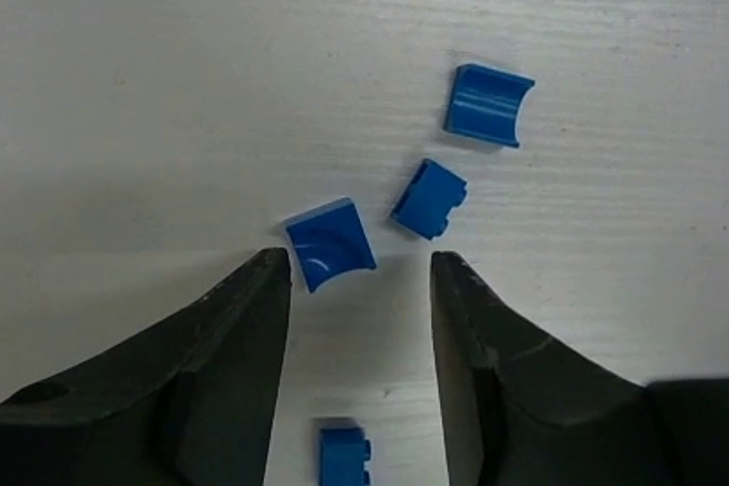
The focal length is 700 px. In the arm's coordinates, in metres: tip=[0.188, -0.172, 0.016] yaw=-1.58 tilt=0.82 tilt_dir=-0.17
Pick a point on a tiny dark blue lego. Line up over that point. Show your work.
Tiny dark blue lego: at (437, 189)
Going straight down, the gripper lands at: (364, 259)
Gap right in the picture ≈ 0.016 m
Gap up in the picture ≈ 0.016 m
Picture right, in the arm's axes = (cos(yaw), sin(yaw)) = (cos(-1.58), sin(-1.58)) = (-0.009, -1.000)
Picture up, in the arm's axes = (-sin(yaw), cos(yaw)) = (1.000, -0.009)
Move = gap right × picture right + gap up × picture up = 0.016 × (-0.009, -1.000) + 0.016 × (1.000, -0.009) = (0.016, -0.016) m
New position = tip + move = (0.188, -0.172) + (0.016, -0.016) = (0.204, -0.188) m
Distance to move = √(0.016² + (-0.016)²) = 0.023 m
Lined up before the move (within 0.02 m)? 0.023 ≥ 0.02, so no
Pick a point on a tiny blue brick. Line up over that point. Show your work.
Tiny blue brick: at (343, 477)
Going straight down, the gripper lands at: (364, 259)
Gap right in the picture ≈ -0.006 m
Gap up in the picture ≈ -0.051 m
Picture right, in the arm's axes = (cos(yaw), sin(yaw)) = (cos(-1.58), sin(-1.58)) = (-0.009, -1.000)
Picture up, in the arm's axes = (-sin(yaw), cos(yaw)) = (1.000, -0.009)
Move = gap right × picture right + gap up × picture up = -0.006 × (-0.009, -1.000) + (-0.051) × (1.000, -0.009) = (-0.051, 0.006) m
New position = tip + move = (0.188, -0.172) + (-0.051, 0.006) = (0.137, -0.166) m
Distance to move = √((-0.051)² + 0.006²) = 0.051 m
Lined up before the move (within 0.02 m)? 0.051 ≥ 0.02, so no
